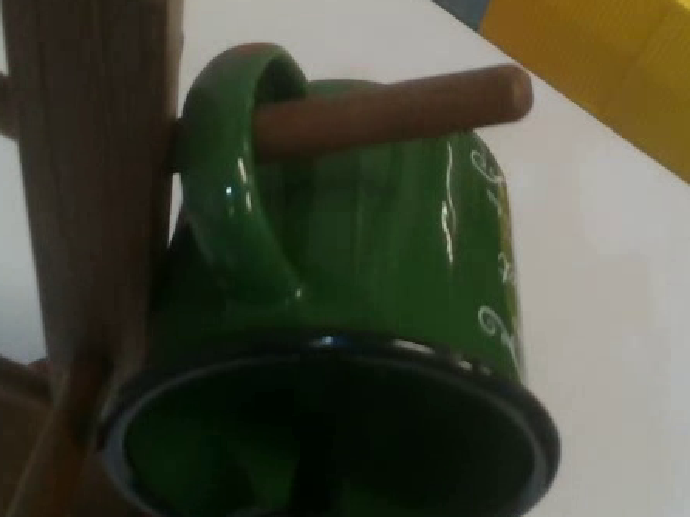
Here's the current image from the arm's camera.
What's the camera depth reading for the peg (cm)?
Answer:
14.8 centimetres
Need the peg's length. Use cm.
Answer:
4.5 centimetres
